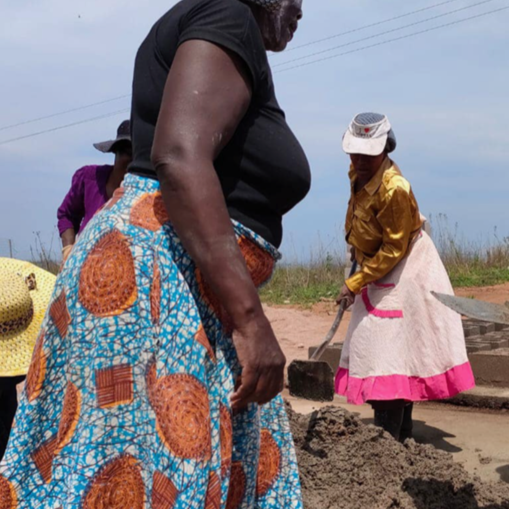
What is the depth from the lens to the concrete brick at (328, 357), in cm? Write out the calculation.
Opposite edges: (307, 355), (341, 355)
True size across the line of sight ~ 27.4 cm
Size in pixels = 341 - 307 = 34 px
Focal length ~ 840 px
Depth = focal length * true size / size in pixels = 840 * 27.4 / 34 = 676.9 cm
